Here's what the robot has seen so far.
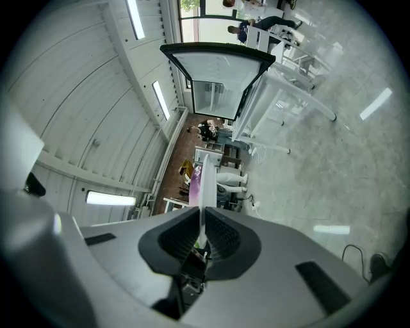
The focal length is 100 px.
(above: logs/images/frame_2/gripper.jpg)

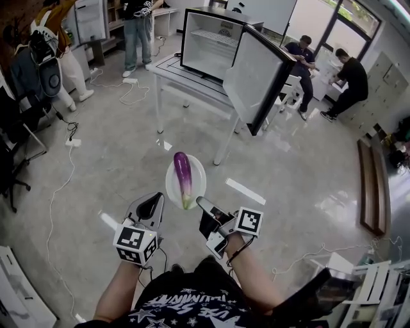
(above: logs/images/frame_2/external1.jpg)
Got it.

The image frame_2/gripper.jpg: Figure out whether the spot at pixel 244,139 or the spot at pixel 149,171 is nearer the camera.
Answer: the spot at pixel 244,139
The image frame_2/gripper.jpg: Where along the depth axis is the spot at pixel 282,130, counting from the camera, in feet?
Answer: 4.0 feet
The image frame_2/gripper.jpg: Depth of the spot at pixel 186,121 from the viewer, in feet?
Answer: 14.0 feet
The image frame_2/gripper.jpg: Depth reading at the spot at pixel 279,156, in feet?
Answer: 4.1 feet
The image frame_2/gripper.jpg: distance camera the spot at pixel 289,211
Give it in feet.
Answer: 2.7 feet
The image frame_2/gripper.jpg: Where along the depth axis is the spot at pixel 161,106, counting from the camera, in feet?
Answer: 7.4 feet
